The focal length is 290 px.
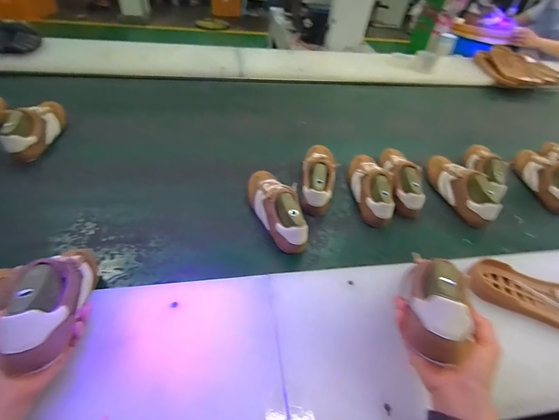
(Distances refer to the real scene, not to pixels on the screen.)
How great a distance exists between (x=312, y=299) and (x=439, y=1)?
176.3 centimetres

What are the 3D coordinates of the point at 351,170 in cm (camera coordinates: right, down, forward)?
(19.0, -10.4, 77.9)

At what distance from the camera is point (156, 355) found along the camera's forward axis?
40.4 centimetres

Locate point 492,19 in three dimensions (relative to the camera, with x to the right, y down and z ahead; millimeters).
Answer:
(1186, -1061, 1641)

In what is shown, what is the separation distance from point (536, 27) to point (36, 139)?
260.8 centimetres

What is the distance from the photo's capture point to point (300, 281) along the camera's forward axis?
49.9 centimetres

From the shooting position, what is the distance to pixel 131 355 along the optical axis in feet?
1.297

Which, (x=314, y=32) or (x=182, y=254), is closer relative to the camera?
(x=182, y=254)

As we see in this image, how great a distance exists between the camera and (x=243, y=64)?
3.725 feet

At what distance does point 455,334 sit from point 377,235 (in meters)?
0.375

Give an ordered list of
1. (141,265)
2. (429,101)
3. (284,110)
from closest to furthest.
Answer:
(141,265) → (284,110) → (429,101)

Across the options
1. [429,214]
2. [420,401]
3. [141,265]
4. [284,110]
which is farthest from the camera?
[284,110]

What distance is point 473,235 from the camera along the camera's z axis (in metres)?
0.705

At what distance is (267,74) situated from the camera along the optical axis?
3.796 feet

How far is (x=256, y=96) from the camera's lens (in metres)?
0.966

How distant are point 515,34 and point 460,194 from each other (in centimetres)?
154.5

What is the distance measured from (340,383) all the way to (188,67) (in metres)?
1.066

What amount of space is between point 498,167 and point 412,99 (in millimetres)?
610

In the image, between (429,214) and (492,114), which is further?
(492,114)

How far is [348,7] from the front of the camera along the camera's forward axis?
1.274 meters

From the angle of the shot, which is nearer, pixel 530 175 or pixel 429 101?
pixel 530 175

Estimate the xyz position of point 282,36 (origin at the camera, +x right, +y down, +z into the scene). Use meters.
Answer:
(0.016, -0.987, 1.674)

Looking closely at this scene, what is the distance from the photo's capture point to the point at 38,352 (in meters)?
0.310
